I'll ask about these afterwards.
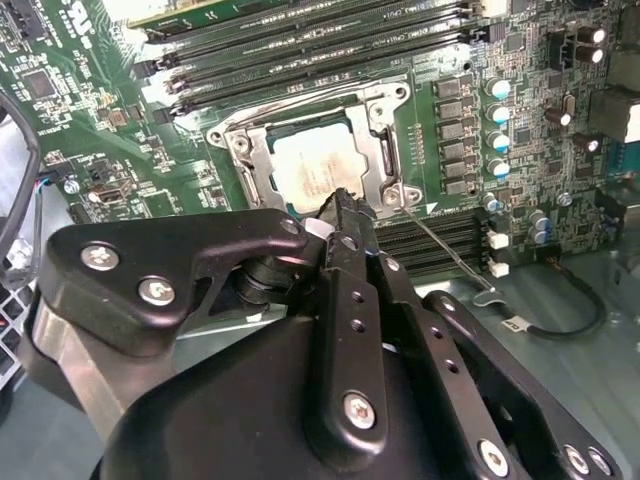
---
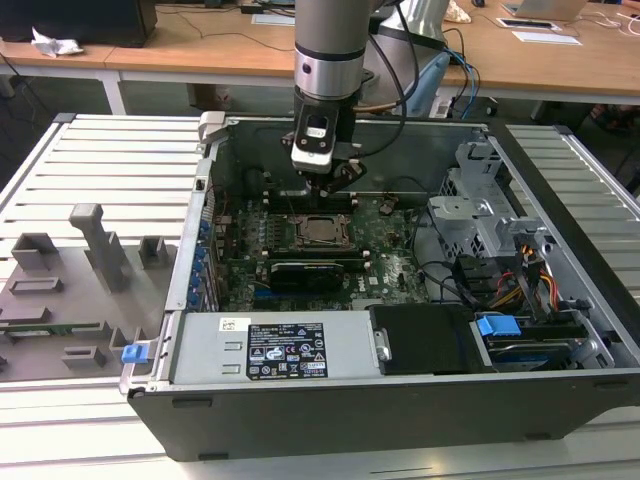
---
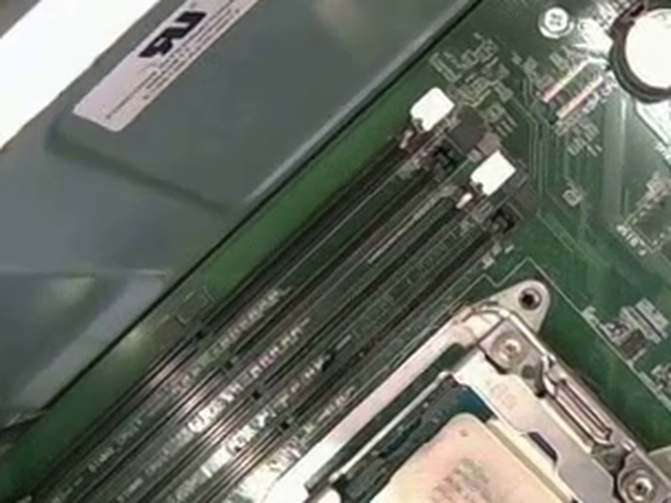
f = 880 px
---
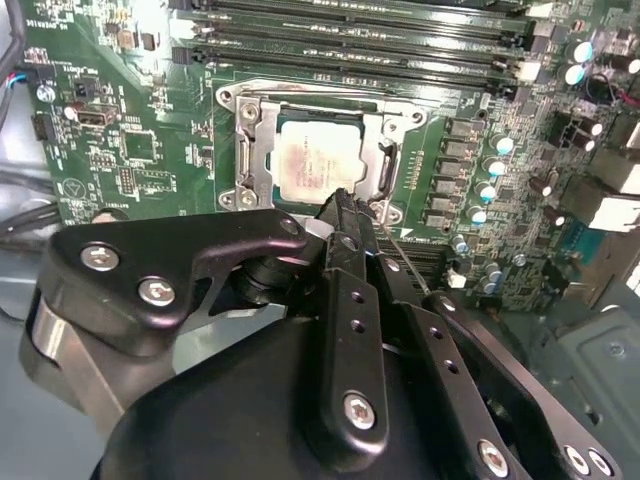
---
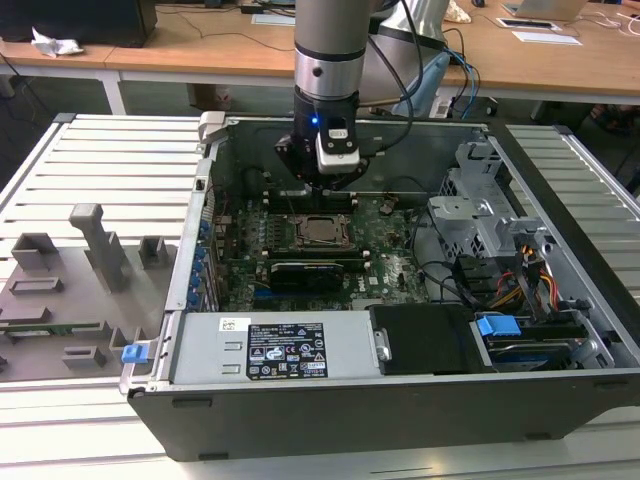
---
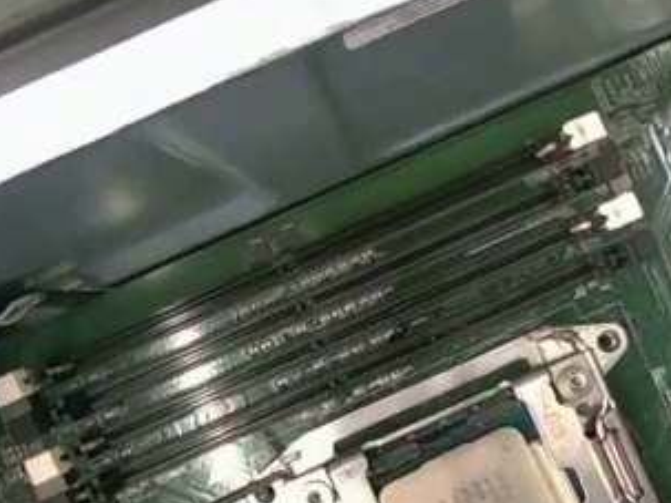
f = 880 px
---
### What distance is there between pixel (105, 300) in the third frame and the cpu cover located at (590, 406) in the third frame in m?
0.117

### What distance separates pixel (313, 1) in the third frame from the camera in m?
0.138

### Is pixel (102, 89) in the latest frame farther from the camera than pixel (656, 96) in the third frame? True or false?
False.

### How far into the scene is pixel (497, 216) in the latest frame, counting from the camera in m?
0.216

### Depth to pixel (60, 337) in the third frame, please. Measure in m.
0.206

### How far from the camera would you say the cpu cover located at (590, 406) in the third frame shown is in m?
0.209

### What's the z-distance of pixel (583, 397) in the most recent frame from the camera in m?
0.209

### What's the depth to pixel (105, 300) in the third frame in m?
0.201

